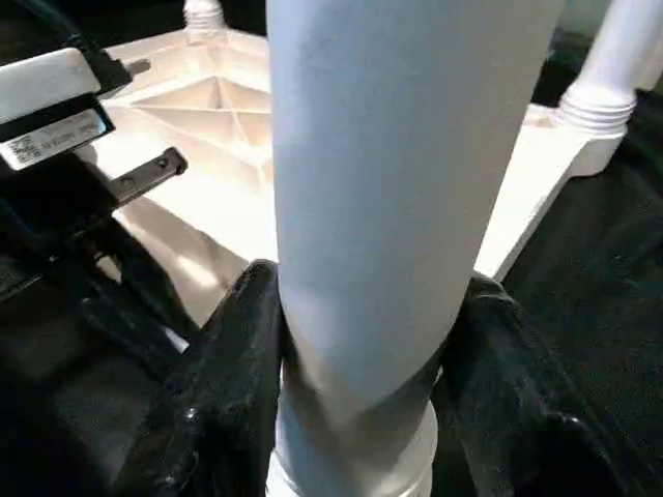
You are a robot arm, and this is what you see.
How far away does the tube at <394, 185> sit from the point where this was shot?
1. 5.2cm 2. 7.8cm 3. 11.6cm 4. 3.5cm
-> 1
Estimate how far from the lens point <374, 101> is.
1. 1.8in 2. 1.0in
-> 1
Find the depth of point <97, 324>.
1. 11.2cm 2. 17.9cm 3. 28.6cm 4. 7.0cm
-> 2
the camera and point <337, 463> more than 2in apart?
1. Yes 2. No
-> 1
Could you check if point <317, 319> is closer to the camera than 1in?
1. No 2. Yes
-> 1
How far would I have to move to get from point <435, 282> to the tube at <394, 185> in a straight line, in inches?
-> 0.7in
